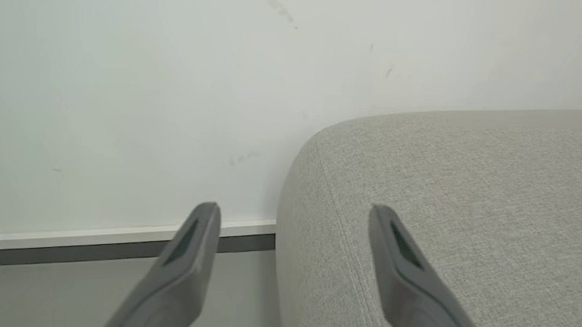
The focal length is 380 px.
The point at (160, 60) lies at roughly 53.2 cm from the camera.
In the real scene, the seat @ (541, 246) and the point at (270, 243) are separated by 52.8 cm, point to point.
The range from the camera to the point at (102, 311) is 60.2 cm.
